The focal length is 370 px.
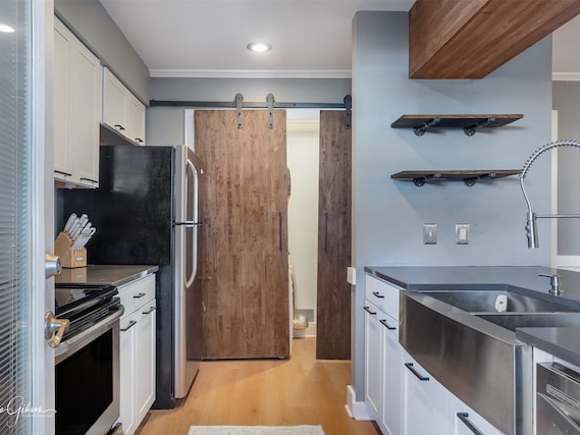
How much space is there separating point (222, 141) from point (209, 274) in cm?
114

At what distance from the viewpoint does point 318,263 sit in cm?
319

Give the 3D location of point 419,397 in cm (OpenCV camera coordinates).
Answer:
(47, 66, 139)

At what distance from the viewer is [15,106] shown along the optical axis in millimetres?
799

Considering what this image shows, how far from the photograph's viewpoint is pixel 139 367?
6.39ft

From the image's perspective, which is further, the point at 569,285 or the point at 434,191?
the point at 434,191

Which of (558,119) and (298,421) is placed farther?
(558,119)

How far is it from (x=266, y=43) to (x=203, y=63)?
2.10 ft

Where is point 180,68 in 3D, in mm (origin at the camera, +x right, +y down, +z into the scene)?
(-913, -1244, 3104)

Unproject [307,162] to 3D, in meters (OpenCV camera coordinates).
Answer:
(0.18, -0.56, 3.84)

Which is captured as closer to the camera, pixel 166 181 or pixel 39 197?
pixel 39 197

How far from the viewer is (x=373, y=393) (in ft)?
6.60

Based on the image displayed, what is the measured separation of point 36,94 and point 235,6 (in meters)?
1.67

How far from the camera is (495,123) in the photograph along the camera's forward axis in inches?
84.7

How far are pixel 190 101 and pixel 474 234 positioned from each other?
7.92ft

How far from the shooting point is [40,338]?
83cm

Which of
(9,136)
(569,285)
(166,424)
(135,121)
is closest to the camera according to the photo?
(9,136)

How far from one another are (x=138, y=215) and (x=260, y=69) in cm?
166

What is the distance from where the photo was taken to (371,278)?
208 centimetres

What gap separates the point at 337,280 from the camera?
318 centimetres

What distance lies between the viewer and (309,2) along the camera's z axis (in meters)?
2.16

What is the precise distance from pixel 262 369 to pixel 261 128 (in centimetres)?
198

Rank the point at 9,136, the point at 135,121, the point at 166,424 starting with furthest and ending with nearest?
the point at 135,121 > the point at 166,424 > the point at 9,136
